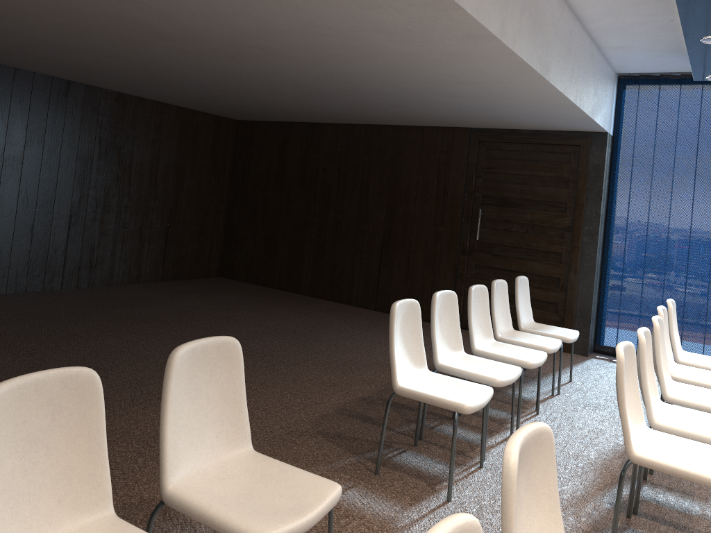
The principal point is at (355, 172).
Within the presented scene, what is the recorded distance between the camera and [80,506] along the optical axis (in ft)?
5.62

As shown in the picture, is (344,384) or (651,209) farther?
(651,209)

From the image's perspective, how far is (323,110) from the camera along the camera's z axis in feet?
24.1

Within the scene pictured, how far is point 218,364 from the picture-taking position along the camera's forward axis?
7.39 feet

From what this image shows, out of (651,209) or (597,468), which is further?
(651,209)

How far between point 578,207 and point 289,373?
3.74 m

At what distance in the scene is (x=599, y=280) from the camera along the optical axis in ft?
22.6

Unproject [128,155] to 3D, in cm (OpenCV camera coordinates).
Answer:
(-293, -22, 787)

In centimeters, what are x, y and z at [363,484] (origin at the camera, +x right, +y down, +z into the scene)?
(4, 160, 312)

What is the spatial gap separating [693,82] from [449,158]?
2791mm

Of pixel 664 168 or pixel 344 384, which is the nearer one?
pixel 344 384

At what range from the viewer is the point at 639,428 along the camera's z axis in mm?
2966

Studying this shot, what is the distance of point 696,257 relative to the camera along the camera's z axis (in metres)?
6.33

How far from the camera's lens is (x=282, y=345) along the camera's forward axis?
570cm

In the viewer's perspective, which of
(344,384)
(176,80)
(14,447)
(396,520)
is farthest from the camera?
(176,80)

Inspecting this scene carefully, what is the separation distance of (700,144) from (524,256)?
2.20m

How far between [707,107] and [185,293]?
643cm

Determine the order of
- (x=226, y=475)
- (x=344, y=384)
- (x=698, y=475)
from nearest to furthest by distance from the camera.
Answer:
(x=226, y=475)
(x=698, y=475)
(x=344, y=384)

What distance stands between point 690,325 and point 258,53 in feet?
16.9

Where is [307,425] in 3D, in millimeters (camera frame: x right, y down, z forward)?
(-300, 1592, 3836)

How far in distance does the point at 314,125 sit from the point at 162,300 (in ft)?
10.4

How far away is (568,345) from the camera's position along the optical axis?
6.69 meters

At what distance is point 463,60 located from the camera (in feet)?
13.6
